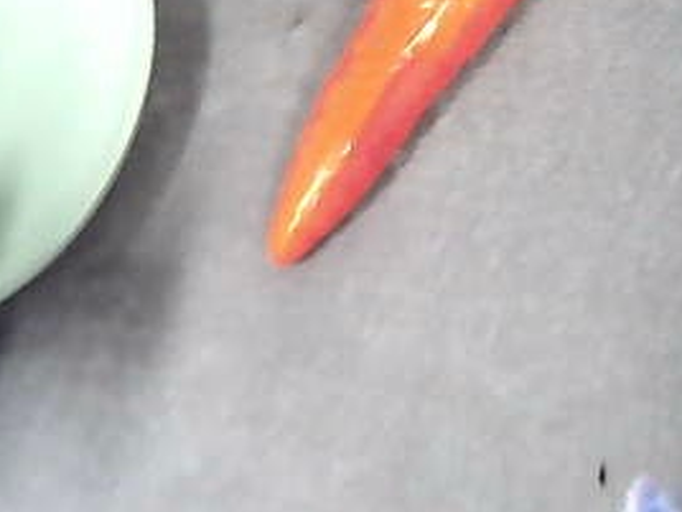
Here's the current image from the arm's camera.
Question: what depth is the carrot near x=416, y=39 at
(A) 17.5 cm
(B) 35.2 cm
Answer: (B) 35.2 cm

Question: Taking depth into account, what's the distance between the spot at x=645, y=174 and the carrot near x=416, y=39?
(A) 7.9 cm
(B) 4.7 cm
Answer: (A) 7.9 cm

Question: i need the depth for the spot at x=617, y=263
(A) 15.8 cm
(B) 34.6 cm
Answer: (B) 34.6 cm

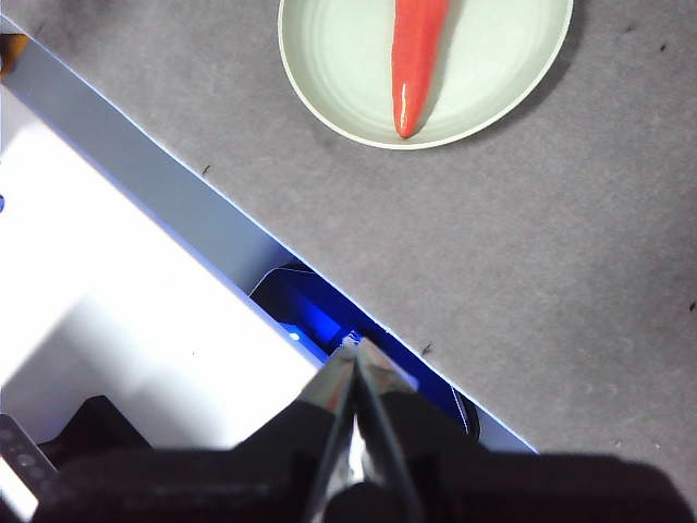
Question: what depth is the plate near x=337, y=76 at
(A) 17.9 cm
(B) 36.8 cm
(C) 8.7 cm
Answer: (B) 36.8 cm

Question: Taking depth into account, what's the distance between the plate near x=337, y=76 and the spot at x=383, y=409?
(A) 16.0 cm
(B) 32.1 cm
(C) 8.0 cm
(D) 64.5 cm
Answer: (B) 32.1 cm

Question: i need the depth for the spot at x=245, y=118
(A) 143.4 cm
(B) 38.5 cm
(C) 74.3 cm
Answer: (B) 38.5 cm

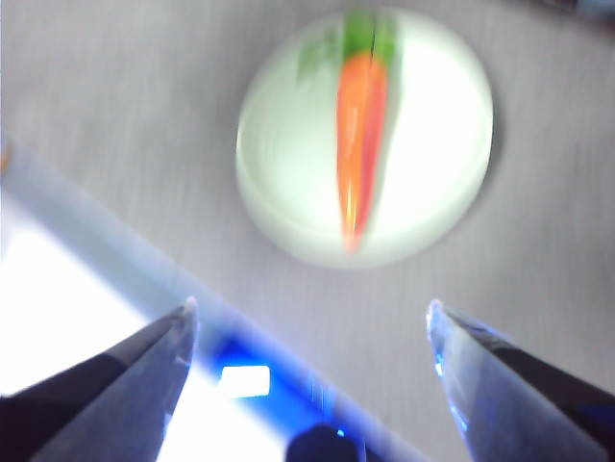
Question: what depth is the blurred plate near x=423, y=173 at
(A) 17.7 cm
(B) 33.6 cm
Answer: (B) 33.6 cm

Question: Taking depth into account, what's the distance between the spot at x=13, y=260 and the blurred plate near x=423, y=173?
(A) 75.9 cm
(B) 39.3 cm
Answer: (B) 39.3 cm

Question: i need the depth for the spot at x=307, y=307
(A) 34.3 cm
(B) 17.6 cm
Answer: (A) 34.3 cm

